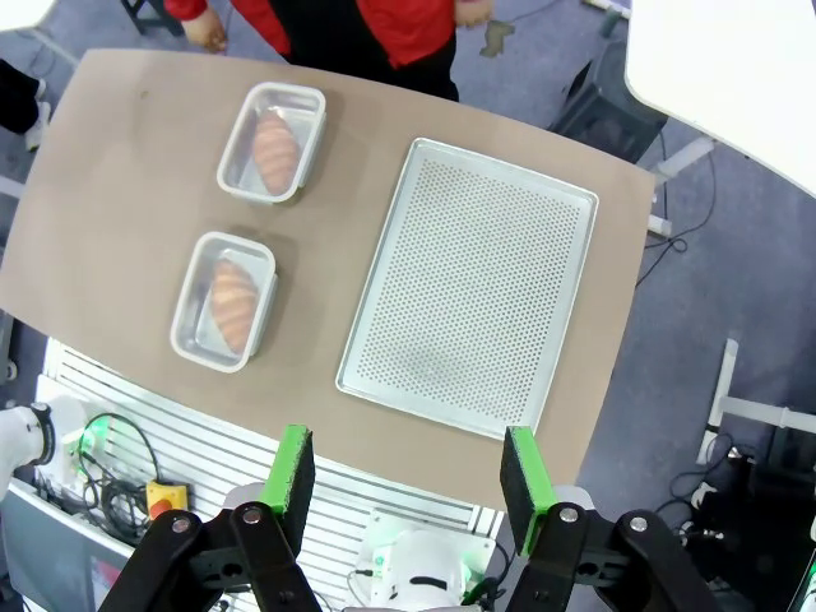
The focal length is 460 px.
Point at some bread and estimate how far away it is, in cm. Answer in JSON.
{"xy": [233, 302], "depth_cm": 64.5}
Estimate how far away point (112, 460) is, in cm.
82.0
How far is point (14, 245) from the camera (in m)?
0.711
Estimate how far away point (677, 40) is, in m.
0.699
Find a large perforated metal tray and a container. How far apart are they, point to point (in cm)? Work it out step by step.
Large perforated metal tray: at (466, 306), depth ≈ 68.3 cm
Container: at (298, 105), depth ≈ 68.7 cm
Gap across the image ≈ 42.3 cm
Depth gap = 68.7 - 68.3 = 0.4 cm
Total distance = sqrt(gap across the image^2 + depth gap^2) = sqrt(42.3^2 + 0.4^2) = 42.3 cm
